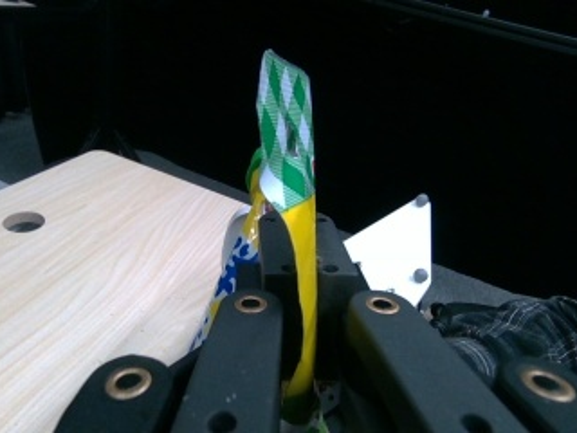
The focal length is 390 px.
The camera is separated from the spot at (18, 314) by 38 centimetres.
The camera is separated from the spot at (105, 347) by 38 centimetres.
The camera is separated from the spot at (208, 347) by 6 centimetres.
